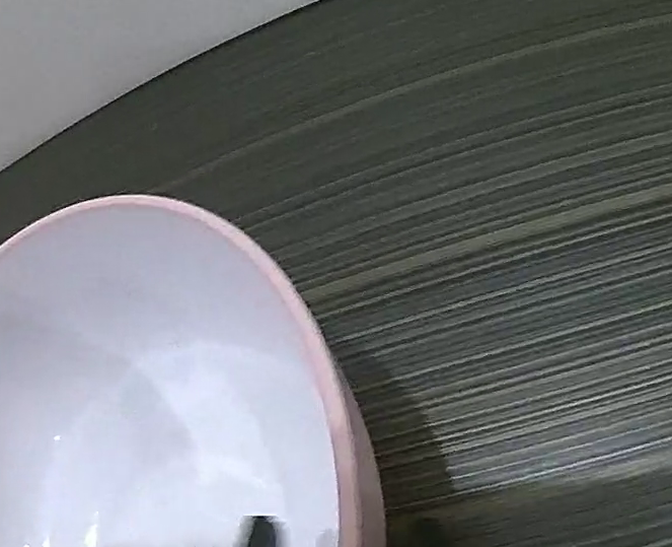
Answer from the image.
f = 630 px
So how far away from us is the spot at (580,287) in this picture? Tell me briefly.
From where the picture was taken, the spot at (580,287) is about 16.5 cm away.
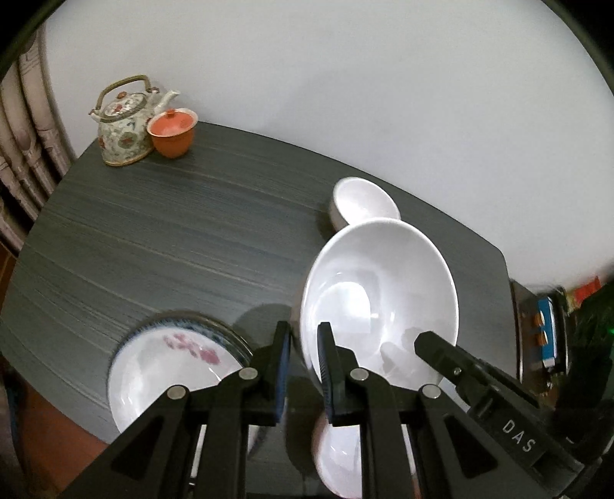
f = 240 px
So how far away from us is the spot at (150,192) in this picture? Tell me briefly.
From where the picture was taken, the spot at (150,192) is about 29.0 cm away.
